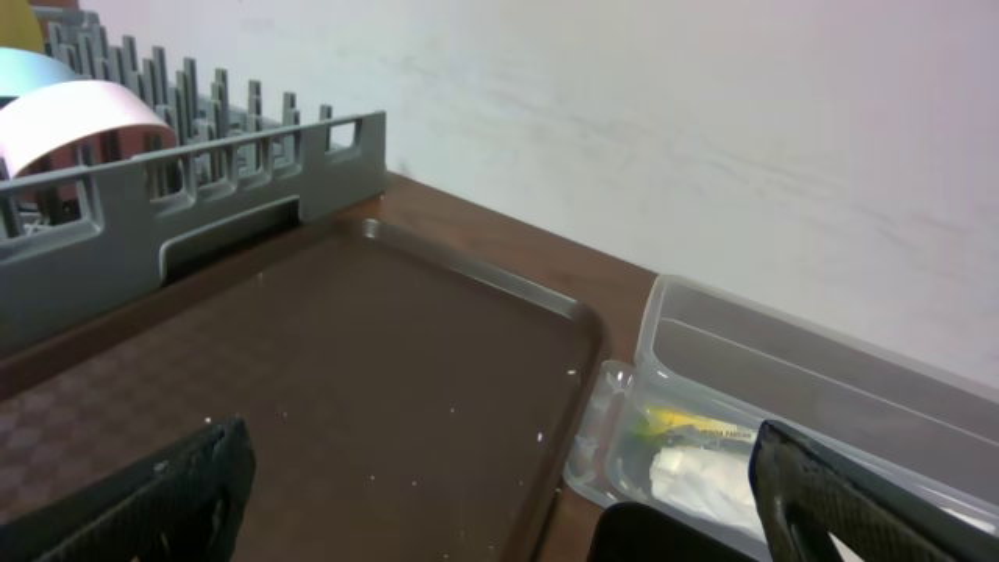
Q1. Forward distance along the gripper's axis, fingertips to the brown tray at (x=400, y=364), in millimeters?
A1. 234 mm

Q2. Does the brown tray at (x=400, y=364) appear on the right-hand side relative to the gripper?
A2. no

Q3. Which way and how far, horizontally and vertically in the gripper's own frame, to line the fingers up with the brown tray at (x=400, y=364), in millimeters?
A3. left 70 mm and down 137 mm

